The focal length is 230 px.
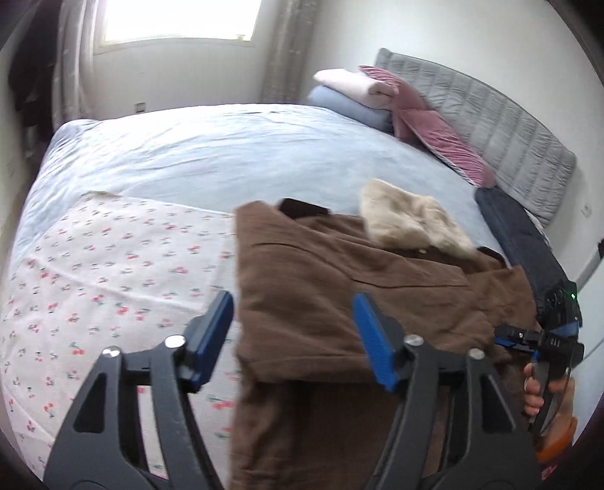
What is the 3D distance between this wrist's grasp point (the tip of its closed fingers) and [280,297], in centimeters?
5.9

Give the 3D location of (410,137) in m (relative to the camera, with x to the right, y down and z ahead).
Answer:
(0.663, -0.580, 1.132)

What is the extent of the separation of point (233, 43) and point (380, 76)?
1345 mm

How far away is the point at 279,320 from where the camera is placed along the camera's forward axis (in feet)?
0.575

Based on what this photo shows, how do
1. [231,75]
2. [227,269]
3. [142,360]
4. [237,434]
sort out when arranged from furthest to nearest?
1. [231,75]
2. [227,269]
3. [237,434]
4. [142,360]

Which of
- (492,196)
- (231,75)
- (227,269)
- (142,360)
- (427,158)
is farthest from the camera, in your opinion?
(231,75)

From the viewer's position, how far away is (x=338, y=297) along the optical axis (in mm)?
221

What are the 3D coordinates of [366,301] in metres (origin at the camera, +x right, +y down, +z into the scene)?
(0.033, 0.029, 0.102)

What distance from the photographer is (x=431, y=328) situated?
221 millimetres

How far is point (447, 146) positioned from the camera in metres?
1.005

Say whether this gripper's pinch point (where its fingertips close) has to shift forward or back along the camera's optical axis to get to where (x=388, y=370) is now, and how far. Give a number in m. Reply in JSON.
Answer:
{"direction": "back", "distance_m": 0.064}

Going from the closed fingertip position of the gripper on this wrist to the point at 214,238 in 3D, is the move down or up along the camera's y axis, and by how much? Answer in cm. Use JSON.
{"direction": "up", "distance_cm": 3.5}

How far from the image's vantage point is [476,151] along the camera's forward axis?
3.628ft

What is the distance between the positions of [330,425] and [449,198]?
76.6 centimetres

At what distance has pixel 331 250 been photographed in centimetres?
27.6

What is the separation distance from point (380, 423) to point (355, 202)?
395 millimetres

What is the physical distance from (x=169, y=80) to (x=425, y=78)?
1964 millimetres

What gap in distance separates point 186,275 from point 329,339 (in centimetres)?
17.2

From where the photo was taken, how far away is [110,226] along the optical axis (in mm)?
266

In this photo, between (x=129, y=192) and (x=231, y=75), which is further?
(x=231, y=75)

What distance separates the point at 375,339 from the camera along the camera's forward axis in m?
0.082

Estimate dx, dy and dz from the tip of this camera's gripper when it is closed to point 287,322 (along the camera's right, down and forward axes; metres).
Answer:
(-0.006, 0.032, 0.045)

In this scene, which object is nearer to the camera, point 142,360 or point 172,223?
point 142,360

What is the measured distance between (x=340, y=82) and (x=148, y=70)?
4.779 ft

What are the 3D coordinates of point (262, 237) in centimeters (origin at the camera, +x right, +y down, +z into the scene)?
(-3.3, -0.1, 23.9)

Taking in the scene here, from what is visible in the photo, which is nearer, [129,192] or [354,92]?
[129,192]

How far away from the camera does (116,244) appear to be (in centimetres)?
24.7
